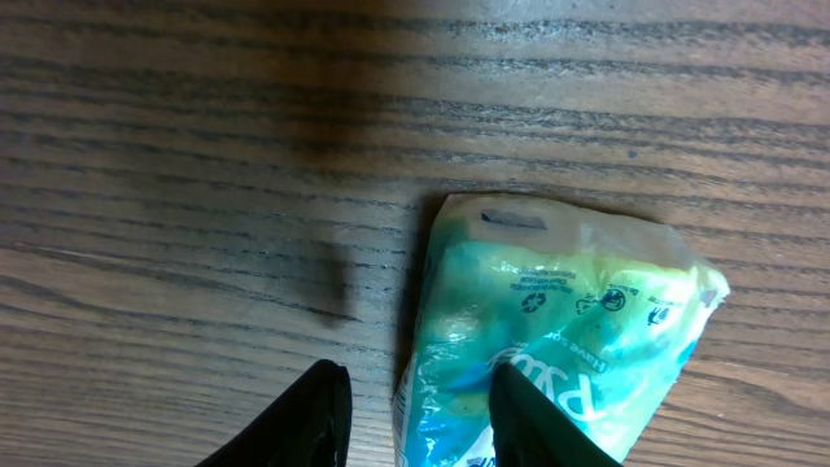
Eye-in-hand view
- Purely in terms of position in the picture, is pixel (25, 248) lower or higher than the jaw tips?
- In the picture, pixel (25, 248) appears higher than the jaw tips.
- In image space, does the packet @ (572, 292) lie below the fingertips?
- No.
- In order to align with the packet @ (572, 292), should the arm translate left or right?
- Right, that's it.
